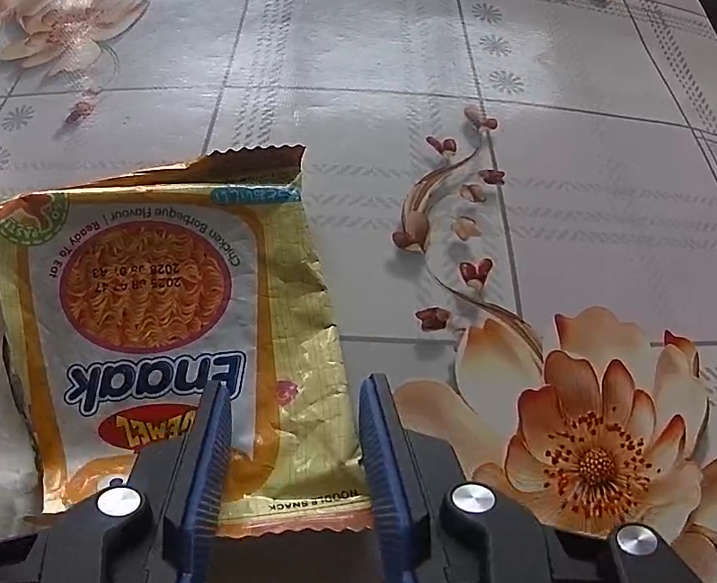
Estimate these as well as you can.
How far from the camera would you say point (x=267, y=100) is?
About 7.7 in.
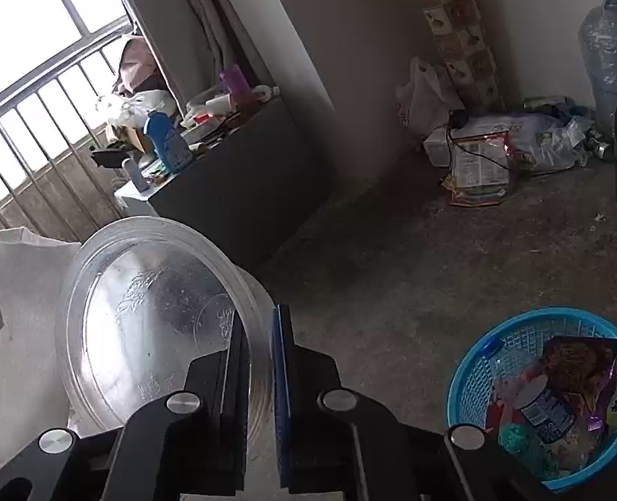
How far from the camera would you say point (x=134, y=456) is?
About 2.5 in.
